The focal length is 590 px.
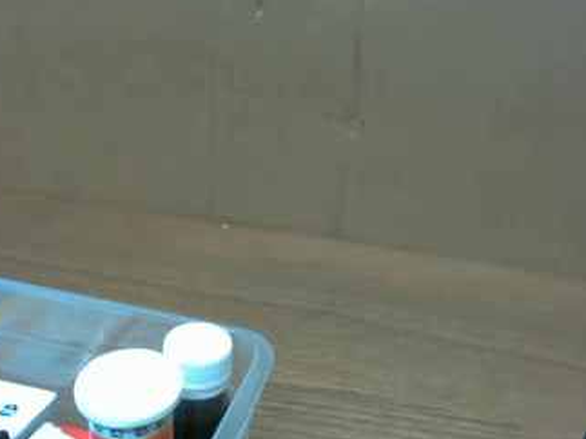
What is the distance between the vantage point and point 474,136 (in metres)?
0.573

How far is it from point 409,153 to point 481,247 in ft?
0.408

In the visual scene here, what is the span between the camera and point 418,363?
440 millimetres

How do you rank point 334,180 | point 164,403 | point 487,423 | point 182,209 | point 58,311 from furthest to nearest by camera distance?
point 182,209, point 334,180, point 487,423, point 58,311, point 164,403

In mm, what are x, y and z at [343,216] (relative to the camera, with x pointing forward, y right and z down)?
(637, 55, -2)

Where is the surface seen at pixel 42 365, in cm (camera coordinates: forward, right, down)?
(33.3, -14.4, 8.4)

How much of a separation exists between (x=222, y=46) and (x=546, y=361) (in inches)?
16.54

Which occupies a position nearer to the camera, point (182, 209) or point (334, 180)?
point (334, 180)

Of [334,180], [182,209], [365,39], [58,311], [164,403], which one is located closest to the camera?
[164,403]

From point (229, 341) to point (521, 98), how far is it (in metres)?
0.414

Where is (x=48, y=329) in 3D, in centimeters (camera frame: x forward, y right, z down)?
(32.1, -13.6, 6.1)

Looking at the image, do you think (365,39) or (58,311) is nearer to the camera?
(58,311)

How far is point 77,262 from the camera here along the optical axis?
56.3 cm

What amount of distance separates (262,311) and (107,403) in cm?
32.2

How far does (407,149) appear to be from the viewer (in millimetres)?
594

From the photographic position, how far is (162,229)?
64.4 cm

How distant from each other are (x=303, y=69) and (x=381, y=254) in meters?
0.204

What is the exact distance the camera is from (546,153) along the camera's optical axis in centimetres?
56.1

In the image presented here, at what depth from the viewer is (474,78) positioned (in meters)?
0.555

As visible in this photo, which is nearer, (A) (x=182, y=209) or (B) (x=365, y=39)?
(B) (x=365, y=39)

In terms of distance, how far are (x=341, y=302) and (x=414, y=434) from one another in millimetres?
168

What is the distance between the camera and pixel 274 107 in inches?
24.15

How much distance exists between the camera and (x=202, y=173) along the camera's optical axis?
2.169 feet
